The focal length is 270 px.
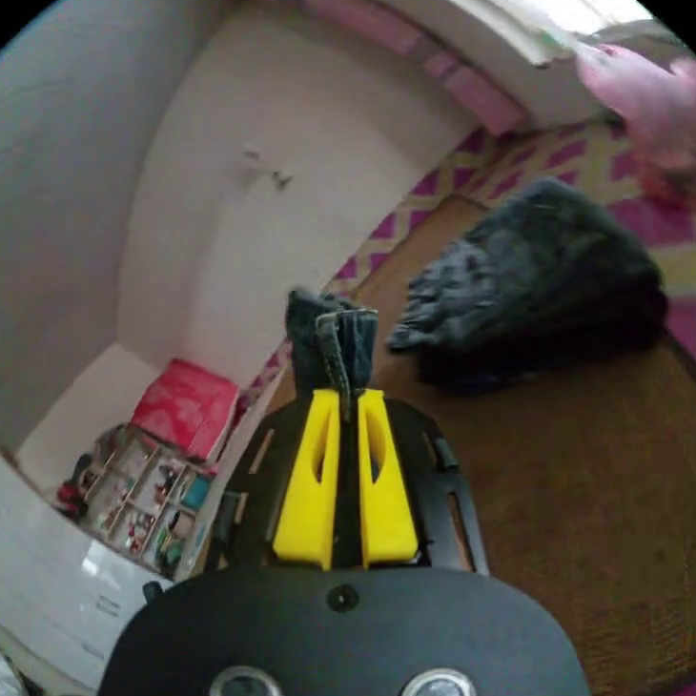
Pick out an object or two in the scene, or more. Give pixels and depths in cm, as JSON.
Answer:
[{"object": "dark fuzzy garment", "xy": [530, 288], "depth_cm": 32.5}]

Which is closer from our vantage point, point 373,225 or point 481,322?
point 481,322

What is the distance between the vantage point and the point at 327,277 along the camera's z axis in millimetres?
2312

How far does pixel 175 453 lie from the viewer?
2.856 metres

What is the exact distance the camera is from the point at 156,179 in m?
1.943

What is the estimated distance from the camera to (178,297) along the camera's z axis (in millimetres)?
2702

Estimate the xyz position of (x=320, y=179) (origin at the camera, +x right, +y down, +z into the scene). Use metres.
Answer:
(-0.204, -1.280, 1.852)

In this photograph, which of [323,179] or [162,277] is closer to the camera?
[323,179]

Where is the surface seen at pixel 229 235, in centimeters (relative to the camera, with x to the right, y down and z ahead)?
(-105.8, -103.5, 222.4)

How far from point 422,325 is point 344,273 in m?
1.870

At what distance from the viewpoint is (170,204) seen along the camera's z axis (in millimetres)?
2085

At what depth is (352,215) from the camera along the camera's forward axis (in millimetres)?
1976

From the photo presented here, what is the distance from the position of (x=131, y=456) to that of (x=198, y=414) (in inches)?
43.45

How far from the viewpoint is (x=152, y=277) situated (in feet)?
8.492

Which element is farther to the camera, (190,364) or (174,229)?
(190,364)

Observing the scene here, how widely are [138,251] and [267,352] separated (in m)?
1.927

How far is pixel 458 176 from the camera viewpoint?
5.273ft

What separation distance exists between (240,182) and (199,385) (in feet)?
8.035
